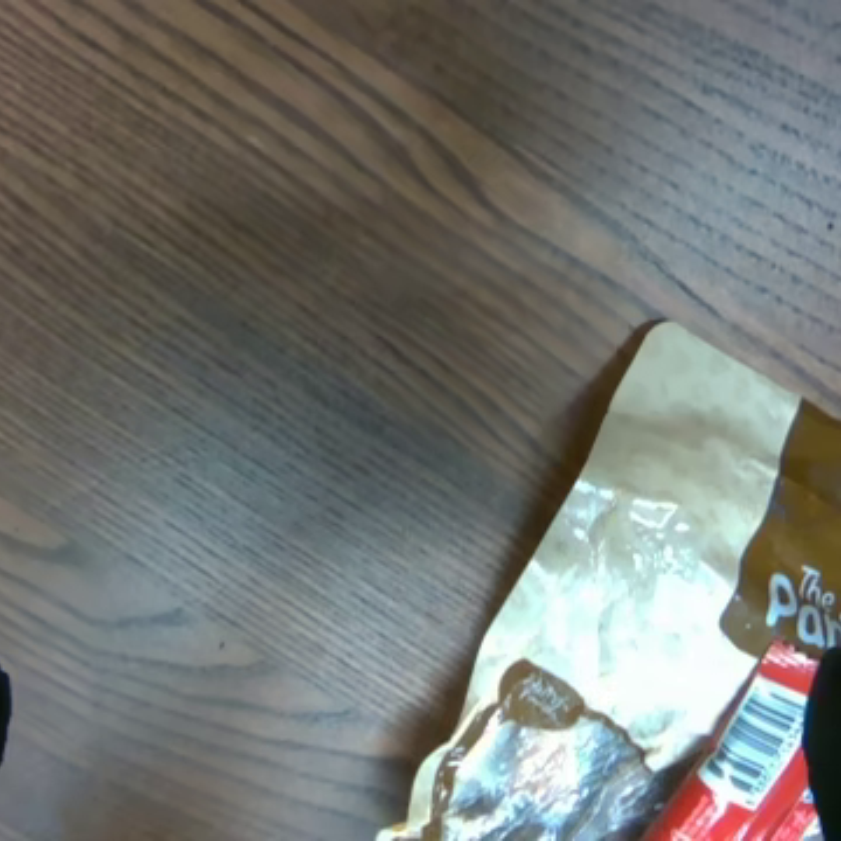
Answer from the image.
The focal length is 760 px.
Robot, how far are your fingertips from the packet located at (753, 529), in millimetres? Digits only.
128
